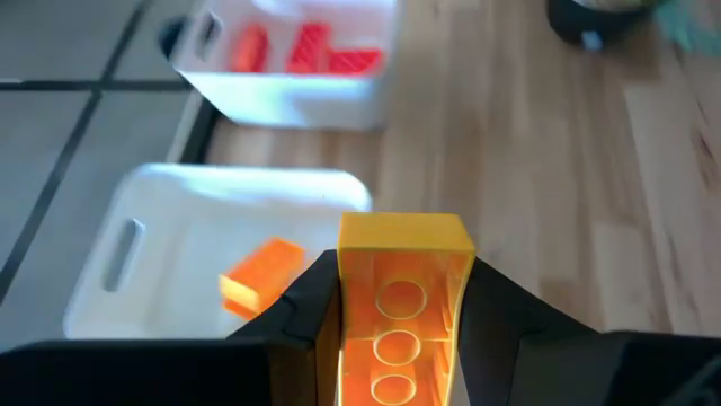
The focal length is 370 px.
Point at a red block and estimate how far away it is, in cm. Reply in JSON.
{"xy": [306, 62], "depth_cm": 38.5}
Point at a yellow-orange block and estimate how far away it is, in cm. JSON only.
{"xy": [259, 277], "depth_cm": 26.7}
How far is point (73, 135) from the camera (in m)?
1.636
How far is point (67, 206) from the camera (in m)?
1.471
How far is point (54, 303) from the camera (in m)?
1.288
